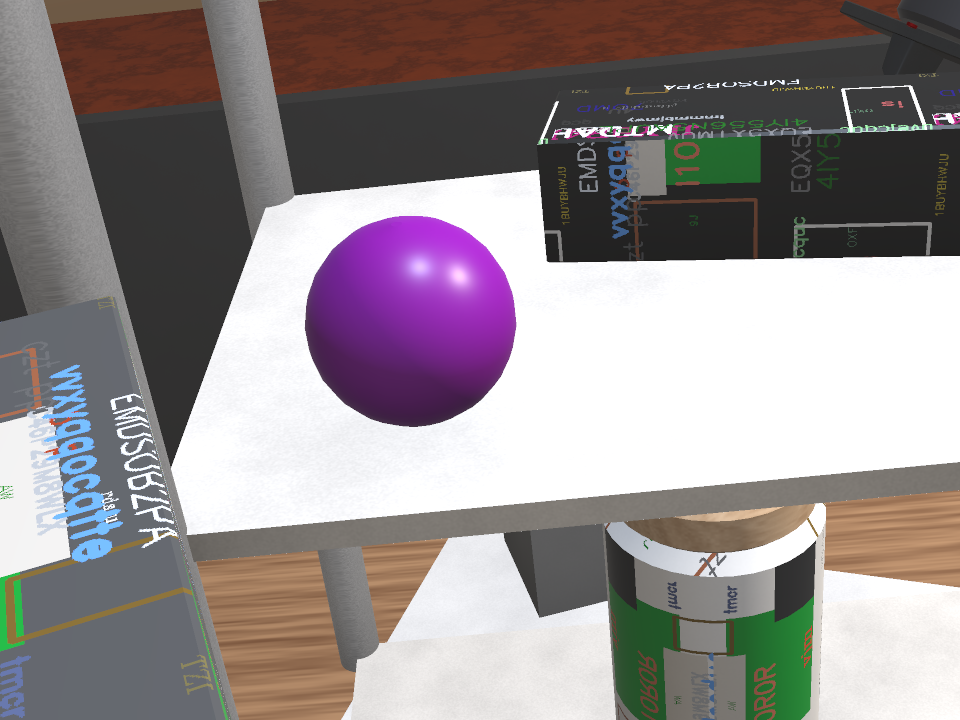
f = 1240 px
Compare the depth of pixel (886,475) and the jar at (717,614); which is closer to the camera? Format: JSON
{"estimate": "pixel (886,475)"}
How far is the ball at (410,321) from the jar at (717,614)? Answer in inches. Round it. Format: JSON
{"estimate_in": 7}
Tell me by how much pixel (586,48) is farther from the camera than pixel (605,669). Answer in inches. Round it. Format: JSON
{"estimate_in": 123}
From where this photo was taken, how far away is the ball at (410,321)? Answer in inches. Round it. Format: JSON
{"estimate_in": 10}
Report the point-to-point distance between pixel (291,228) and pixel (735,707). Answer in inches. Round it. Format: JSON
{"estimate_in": 8}
